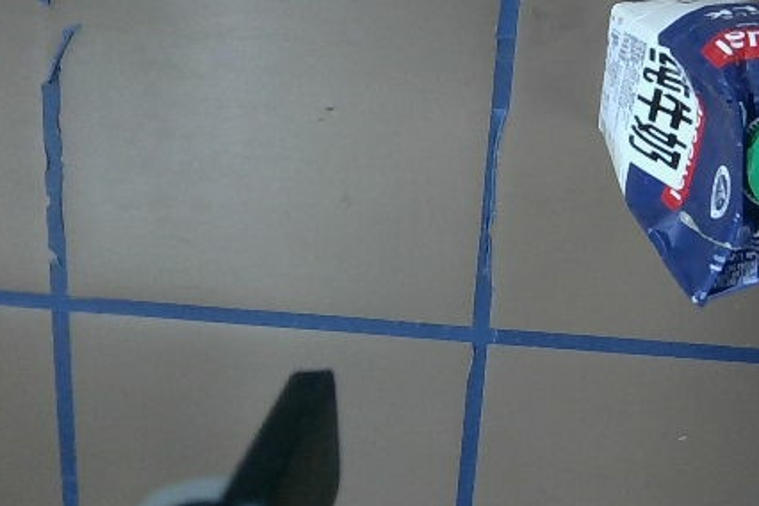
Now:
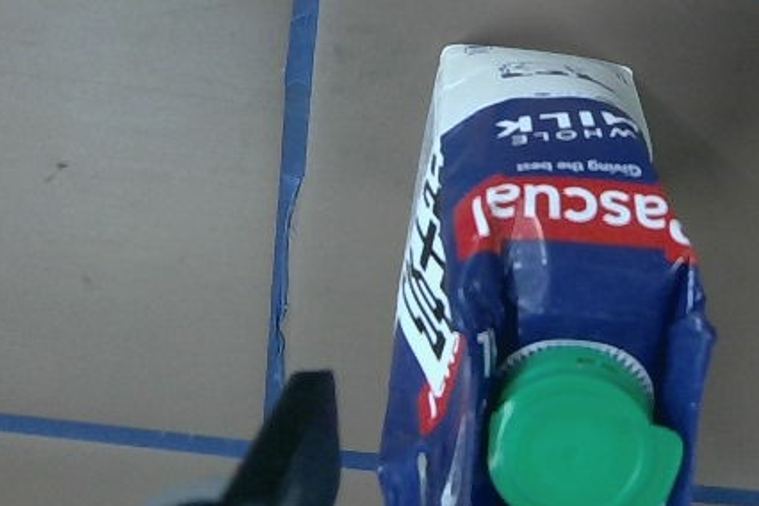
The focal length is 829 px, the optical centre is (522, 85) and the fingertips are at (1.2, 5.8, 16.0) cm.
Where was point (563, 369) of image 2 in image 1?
out of view
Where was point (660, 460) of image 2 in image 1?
out of view
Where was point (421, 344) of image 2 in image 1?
[657, 167]
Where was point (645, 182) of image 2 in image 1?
out of view
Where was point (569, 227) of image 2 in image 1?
out of view
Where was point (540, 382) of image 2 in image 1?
out of view
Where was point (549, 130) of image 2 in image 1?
[745, 12]
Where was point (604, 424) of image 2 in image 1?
out of view
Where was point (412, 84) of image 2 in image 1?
[589, 34]
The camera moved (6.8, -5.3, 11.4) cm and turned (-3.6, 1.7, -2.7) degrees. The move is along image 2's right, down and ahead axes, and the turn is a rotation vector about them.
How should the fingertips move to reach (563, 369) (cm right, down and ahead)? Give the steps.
In image 1: out of view, so can't triangulate
Depth by eye ~ 15.0 cm
Right of the camera = (x - centre x) * depth / focal length = (563 - 522) * 15.0 / 829 = 0.7 cm
Down from the camera = (y - centre y) * depth / focal length = (369 - 85) * 15.0 / 829 = 5.1 cm
Offset = (right, down, depth) - fingertips = (0.7, 5.1, 15.0) - (1.2, 5.8, 16.0) = (-0.5, -0.7, -1.0) cm
If I closed now, would that point be between the fingertips? yes
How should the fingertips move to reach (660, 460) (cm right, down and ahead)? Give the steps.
In image 1: out of view, so can't triangulate
Depth by eye ~ 15.0 cm
Right of the camera = (x - centre x) * depth / focal length = (660 - 522) * 15.0 / 829 = 2.5 cm
Down from the camera = (y - centre y) * depth / focal length = (460 - 85) * 15.0 / 829 = 6.8 cm
Offset = (right, down, depth) - fingertips = (2.5, 6.8, 15.0) - (1.2, 5.8, 16.0) = (1.3, 1.0, -1.0) cm
If I closed now, would that point be between the fingertips? yes
